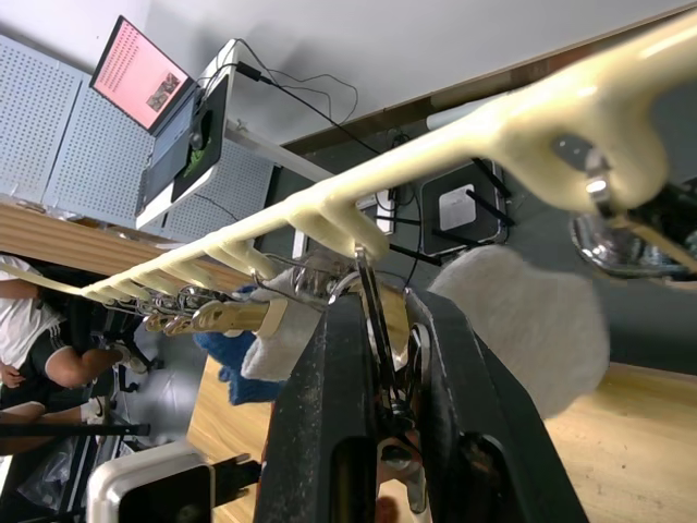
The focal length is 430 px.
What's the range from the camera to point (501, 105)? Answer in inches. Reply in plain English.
Relative to the camera, point (501, 105) sits at a depth of 2.8 inches.
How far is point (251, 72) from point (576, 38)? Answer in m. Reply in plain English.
The distance of point (251, 72) from point (576, 38) is about 0.773 meters.
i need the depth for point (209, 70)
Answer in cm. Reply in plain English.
From the lens, point (209, 70) is about 113.2 centimeters away.
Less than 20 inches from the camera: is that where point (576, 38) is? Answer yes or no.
no
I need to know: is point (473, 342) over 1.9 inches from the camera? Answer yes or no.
yes
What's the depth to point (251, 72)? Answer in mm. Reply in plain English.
Looking through the camera, point (251, 72) is about 1005 millimeters away.
